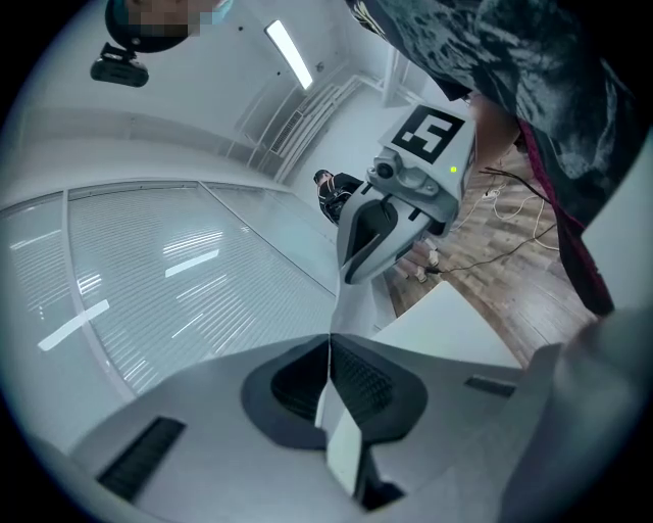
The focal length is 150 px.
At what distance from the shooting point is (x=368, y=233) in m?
0.181

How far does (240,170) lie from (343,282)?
2.227 metres

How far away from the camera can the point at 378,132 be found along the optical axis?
2.037m

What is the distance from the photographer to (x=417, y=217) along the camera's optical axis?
5.18 inches

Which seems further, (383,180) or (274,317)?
(274,317)

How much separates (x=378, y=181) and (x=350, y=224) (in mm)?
57

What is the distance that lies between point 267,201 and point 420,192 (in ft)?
5.429

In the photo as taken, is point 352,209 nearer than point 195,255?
Yes

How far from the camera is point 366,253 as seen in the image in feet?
0.482

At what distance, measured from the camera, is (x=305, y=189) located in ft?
8.381

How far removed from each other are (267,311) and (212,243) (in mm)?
427

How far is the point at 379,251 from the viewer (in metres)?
0.141

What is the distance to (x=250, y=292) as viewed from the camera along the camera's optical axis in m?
0.628

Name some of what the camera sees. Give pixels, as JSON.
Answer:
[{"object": "thin sheet", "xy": [343, 443]}]

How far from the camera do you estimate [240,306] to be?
1.799 feet

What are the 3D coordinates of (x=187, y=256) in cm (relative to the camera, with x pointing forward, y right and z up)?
(50.2, -57.7, 1.4)

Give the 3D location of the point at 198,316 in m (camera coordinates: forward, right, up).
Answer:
(0.402, -0.426, -0.183)
